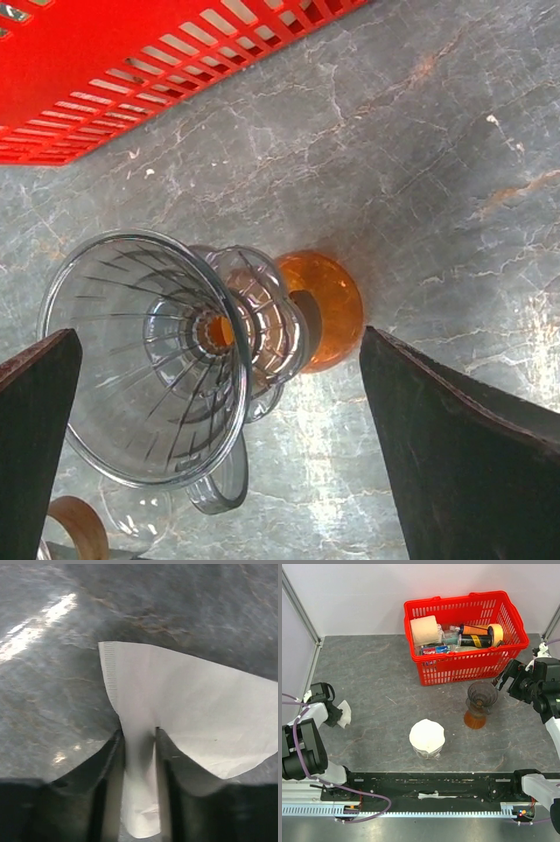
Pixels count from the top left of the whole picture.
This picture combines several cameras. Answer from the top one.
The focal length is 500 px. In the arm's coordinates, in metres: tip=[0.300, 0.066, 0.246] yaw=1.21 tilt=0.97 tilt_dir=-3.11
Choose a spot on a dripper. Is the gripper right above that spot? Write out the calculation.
Dripper: pixel (130, 386)
Going straight down, the gripper lands at: (380, 300)
Error right in the picture ≈ -0.084 m
Error up in the picture ≈ -0.035 m
Picture right, in the arm's axes = (cos(yaw), sin(yaw)) = (cos(1.21), sin(1.21)) = (0.353, 0.936)
Picture up, in the arm's axes = (-sin(yaw), cos(yaw)) = (-0.936, 0.353)
Move = error right × picture right + error up × picture up = -0.084 × (0.353, 0.936) + (-0.035) × (-0.936, 0.353) = (0.003, -0.091) m
New position = tip + move = (0.300, 0.066) + (0.003, -0.091) = (0.303, -0.025) m
Length of the move = √(0.003² + (-0.091)²) = 0.091 m
Lined up (within 0.02 m)? 0.091 ≥ 0.02, so no
